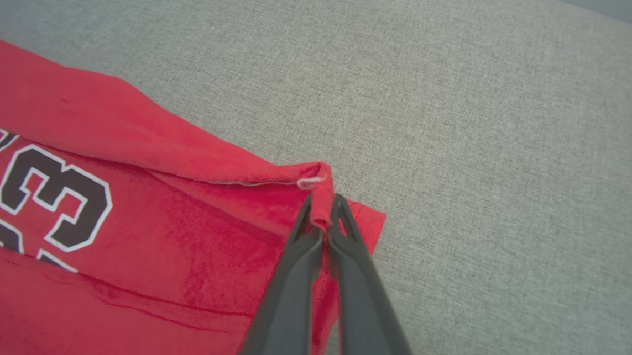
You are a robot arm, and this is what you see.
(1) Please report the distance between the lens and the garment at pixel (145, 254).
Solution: 14.7 centimetres.
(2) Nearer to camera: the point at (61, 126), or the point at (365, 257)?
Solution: The point at (365, 257).
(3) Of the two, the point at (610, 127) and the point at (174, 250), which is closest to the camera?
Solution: The point at (174, 250).
